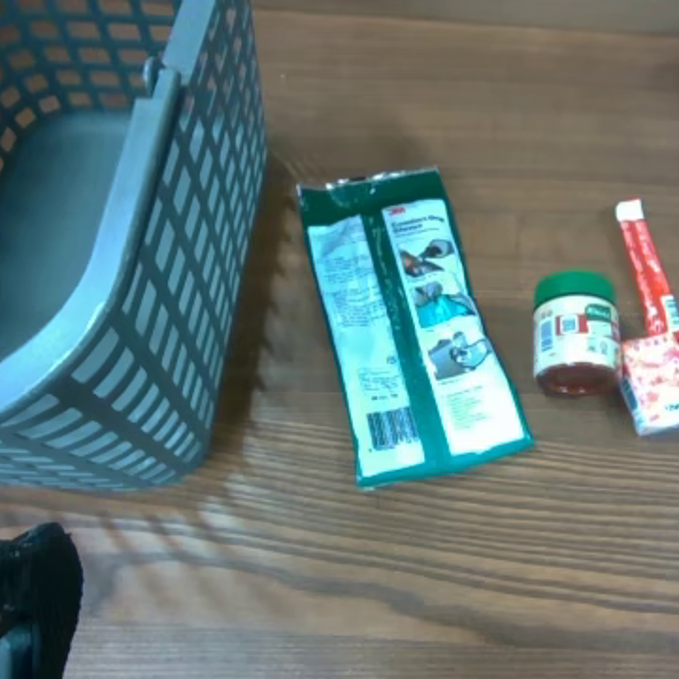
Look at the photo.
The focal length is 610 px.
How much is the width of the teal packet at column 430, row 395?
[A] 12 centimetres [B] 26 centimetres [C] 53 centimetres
[A]
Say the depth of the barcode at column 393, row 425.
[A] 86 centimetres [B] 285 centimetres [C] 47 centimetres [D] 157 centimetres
[C]
